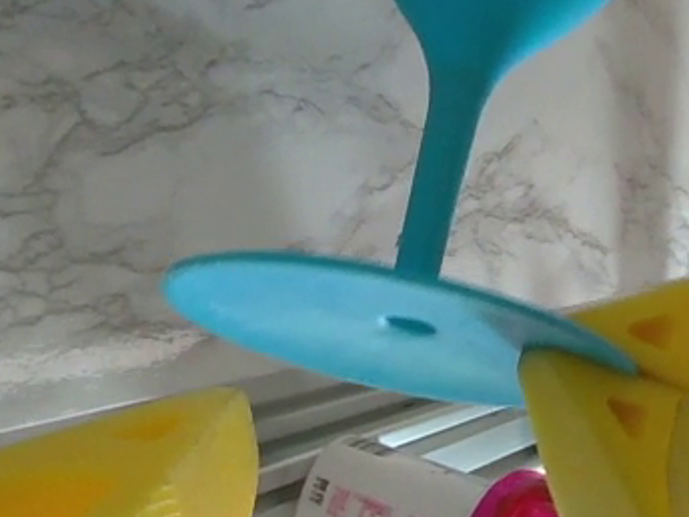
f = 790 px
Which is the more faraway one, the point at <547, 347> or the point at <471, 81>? the point at <471, 81>
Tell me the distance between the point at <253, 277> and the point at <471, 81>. around 54 mm
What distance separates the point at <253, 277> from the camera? around 112 mm
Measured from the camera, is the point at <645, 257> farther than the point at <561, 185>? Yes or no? yes
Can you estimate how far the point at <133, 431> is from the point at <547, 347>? around 58 mm
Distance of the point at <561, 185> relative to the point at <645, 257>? around 127 mm
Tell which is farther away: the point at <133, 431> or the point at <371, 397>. the point at <371, 397>
